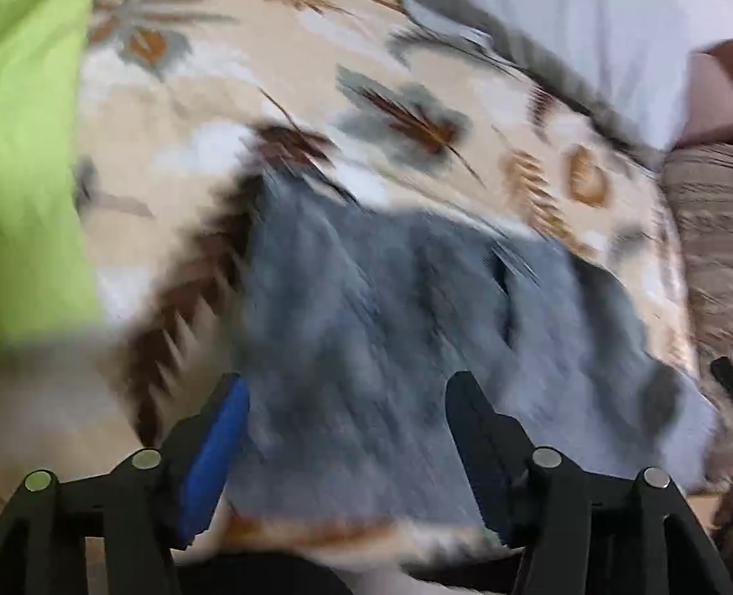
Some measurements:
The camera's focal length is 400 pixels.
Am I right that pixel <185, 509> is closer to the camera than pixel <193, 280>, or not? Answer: Yes
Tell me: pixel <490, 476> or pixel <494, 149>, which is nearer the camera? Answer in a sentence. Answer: It looks like pixel <490, 476> is nearer.
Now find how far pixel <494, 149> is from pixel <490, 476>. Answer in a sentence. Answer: It's about 38.1 cm.
